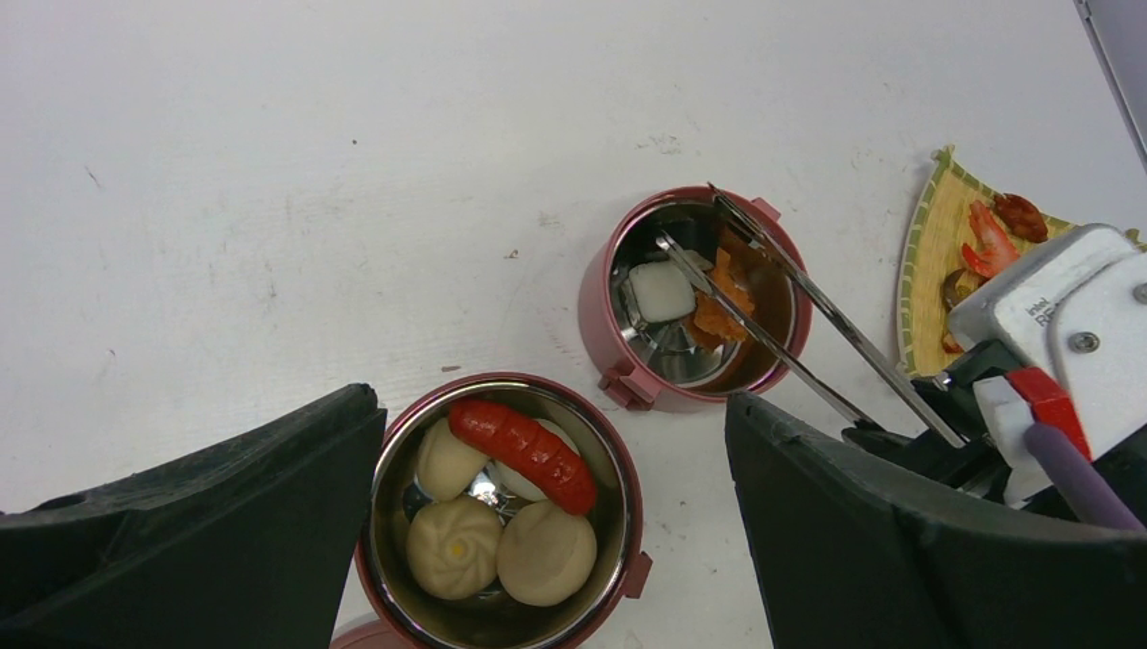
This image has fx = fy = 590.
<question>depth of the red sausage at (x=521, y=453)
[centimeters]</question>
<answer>31.1</answer>
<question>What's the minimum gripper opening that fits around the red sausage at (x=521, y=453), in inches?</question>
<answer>1.1</answer>
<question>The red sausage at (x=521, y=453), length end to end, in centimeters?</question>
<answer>9.2</answer>
